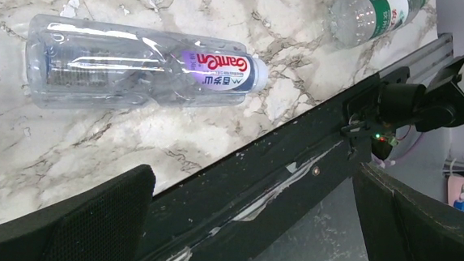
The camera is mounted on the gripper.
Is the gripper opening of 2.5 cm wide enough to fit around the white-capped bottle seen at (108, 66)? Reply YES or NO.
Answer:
NO
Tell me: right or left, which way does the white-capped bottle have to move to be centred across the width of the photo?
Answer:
right
